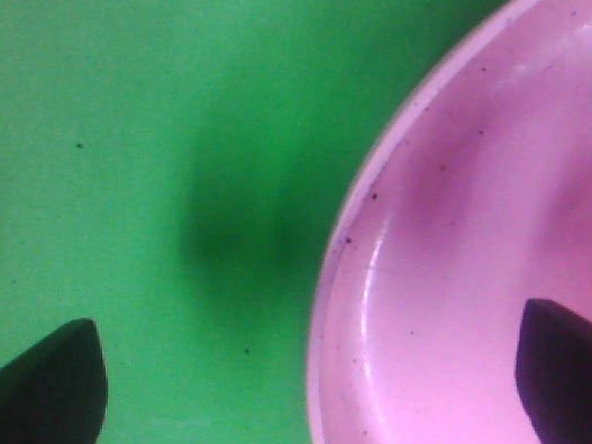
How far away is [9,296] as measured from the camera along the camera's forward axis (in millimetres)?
150

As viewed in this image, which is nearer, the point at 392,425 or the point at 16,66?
the point at 16,66

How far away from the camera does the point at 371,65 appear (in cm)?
13.9

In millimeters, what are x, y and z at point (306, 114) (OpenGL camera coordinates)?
(3, 27, -142)

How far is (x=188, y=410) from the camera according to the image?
0.536 ft

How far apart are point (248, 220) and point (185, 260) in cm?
2.0

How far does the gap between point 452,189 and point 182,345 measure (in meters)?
0.09

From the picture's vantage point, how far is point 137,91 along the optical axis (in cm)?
13.8

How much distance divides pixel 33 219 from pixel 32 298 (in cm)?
2.2

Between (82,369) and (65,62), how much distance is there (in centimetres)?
7.2

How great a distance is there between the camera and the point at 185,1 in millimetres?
133

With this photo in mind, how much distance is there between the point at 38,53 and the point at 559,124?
12.9 centimetres

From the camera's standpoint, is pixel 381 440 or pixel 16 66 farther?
pixel 381 440

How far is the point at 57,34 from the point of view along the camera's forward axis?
13.3 cm

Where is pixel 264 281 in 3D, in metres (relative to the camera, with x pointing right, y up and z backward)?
(-0.009, -0.016, -0.154)

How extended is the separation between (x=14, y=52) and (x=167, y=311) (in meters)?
0.07

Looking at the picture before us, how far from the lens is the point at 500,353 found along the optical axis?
0.16 metres

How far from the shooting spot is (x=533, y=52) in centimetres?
13.1

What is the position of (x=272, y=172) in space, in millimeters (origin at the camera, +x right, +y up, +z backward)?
(-6, 13, -146)

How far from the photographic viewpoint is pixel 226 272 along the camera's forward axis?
0.499ft
